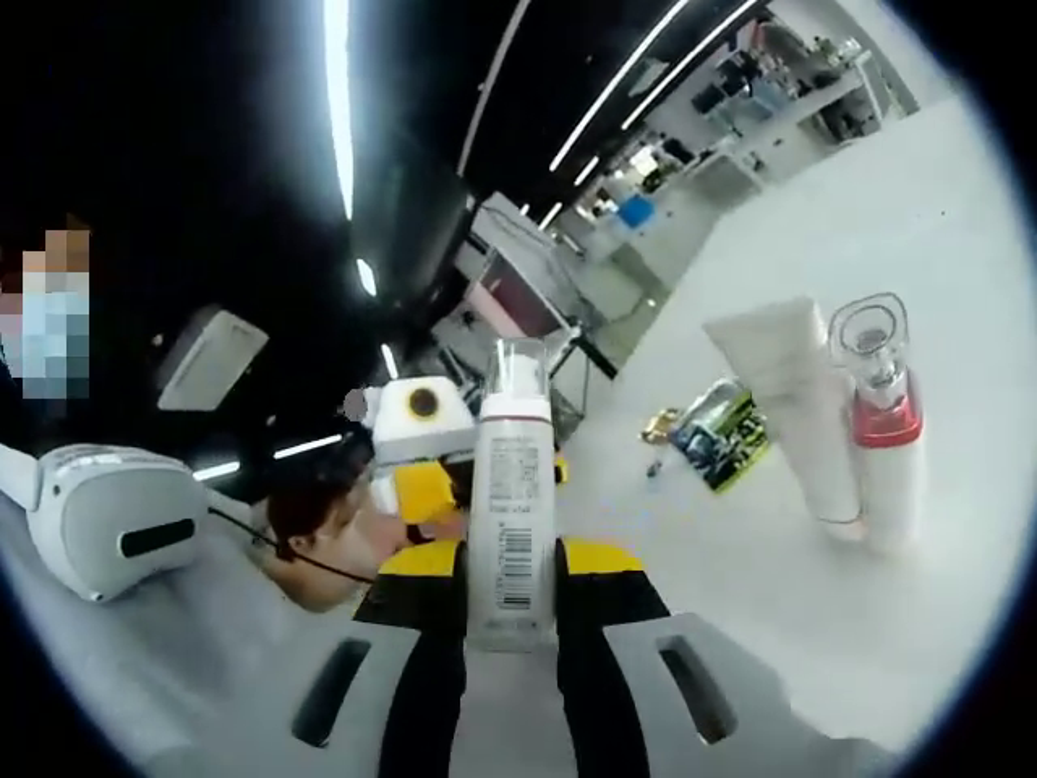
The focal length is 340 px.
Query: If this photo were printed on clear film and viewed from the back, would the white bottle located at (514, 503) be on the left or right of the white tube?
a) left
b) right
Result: b
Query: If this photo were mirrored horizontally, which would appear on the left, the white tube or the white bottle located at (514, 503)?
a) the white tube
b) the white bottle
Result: a
